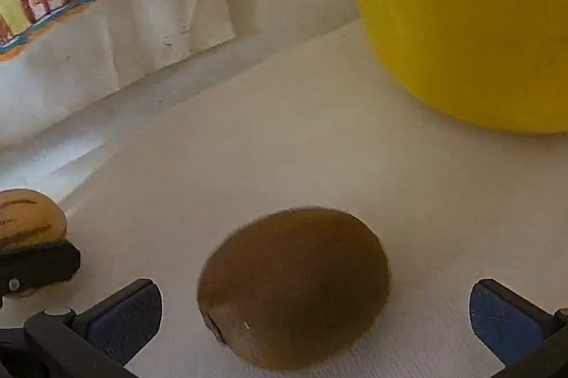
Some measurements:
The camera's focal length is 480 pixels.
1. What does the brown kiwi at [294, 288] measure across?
6 centimetres
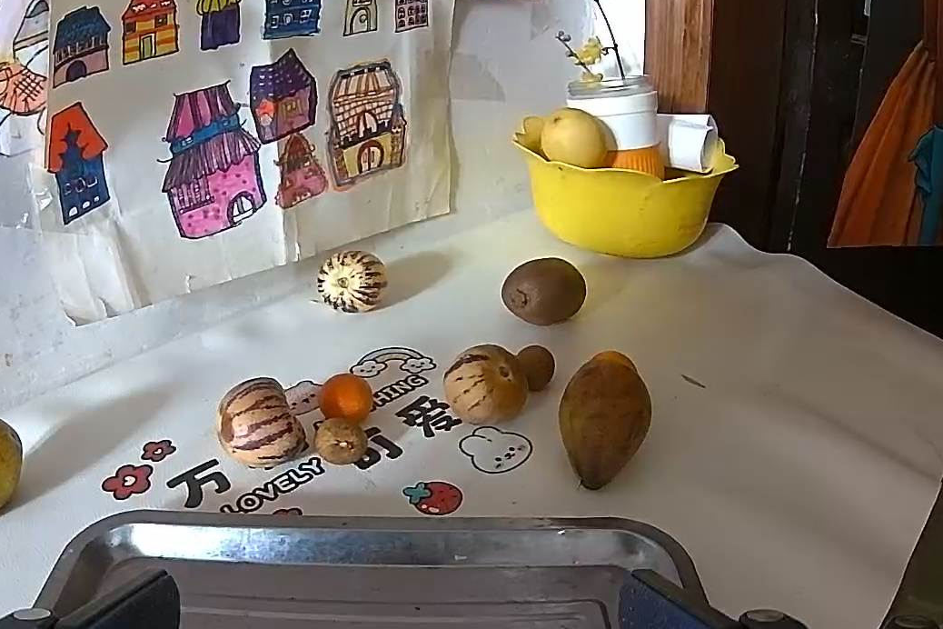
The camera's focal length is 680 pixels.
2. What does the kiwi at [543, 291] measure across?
6 centimetres
